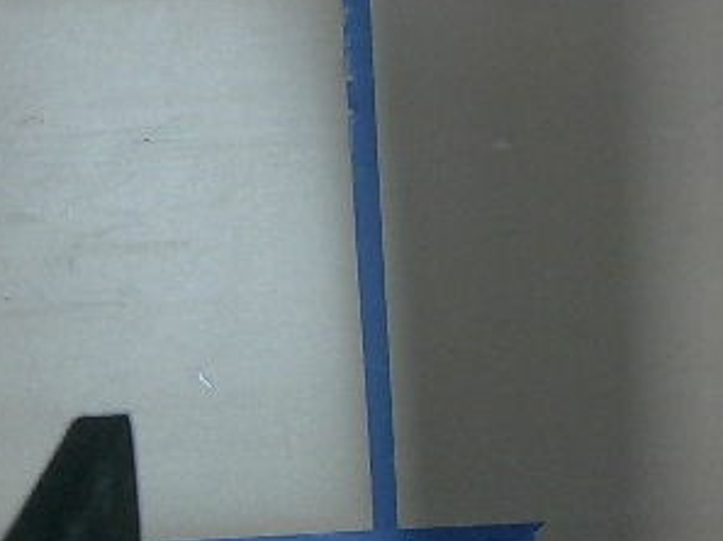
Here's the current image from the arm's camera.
Say which is more distant from the camera: the spot at pixel (371, 510) or the spot at pixel (478, 40). -> The spot at pixel (371, 510)
depth from camera for the spot at pixel (339, 525)
Give it in centimetres. -> 47.4 centimeters
depth of the spot at pixel (707, 174)
Give it in centimetres. -> 41.1 centimeters
Give me the depth of the spot at pixel (500, 132). Give it in centimetres. -> 40.6 centimeters
